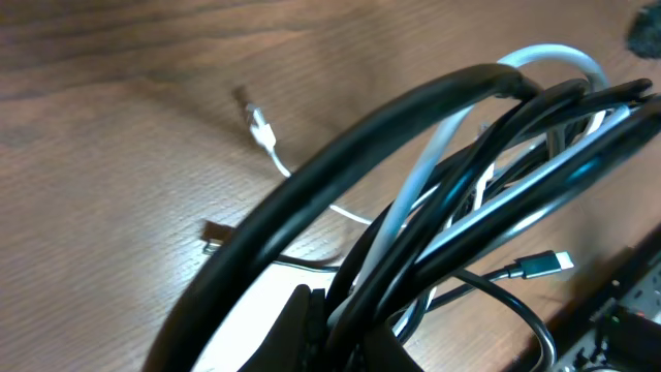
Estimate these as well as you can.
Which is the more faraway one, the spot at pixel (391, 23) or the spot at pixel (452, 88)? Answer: the spot at pixel (391, 23)
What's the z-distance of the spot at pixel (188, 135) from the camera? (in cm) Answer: 20.9 centimetres
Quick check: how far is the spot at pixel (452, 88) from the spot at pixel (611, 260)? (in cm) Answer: 47.9 centimetres
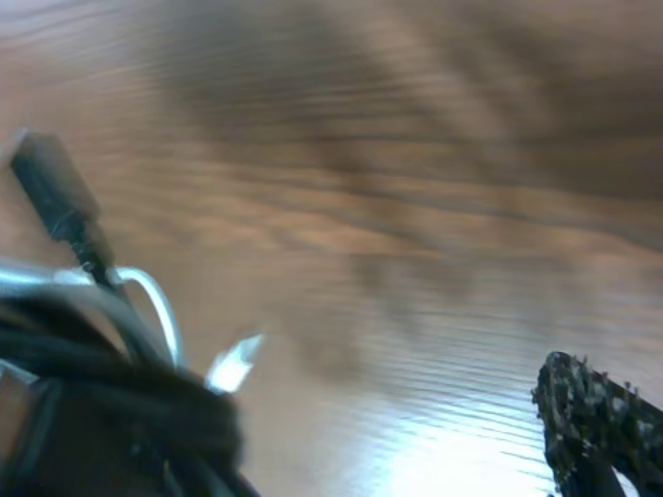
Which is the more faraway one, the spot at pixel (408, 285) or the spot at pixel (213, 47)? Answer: the spot at pixel (213, 47)
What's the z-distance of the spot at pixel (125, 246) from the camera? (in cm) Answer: 33.6 centimetres
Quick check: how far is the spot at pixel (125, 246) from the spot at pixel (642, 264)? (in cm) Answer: 32.0 centimetres
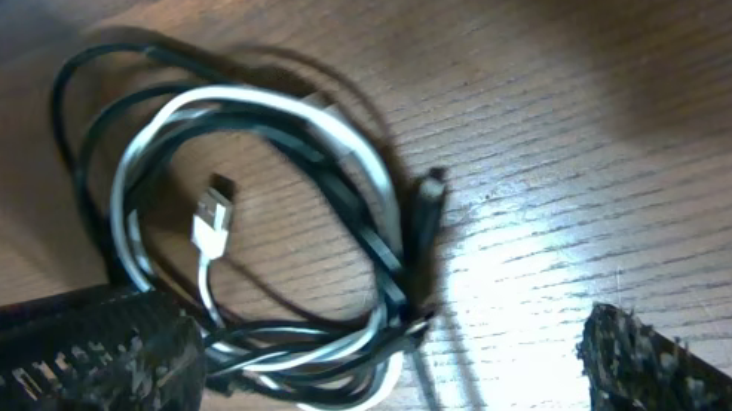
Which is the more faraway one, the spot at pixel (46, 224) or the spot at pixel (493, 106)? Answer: the spot at pixel (46, 224)
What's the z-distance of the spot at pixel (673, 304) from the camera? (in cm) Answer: 13.8 centimetres
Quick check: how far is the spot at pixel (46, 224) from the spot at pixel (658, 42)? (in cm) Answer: 25.9 centimetres
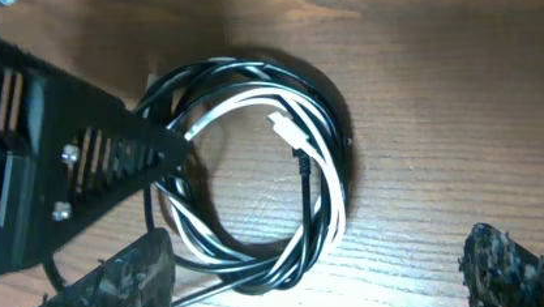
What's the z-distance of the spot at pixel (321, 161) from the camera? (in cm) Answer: 22.2 centimetres
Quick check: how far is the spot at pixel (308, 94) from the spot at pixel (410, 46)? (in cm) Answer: 6.0 centimetres
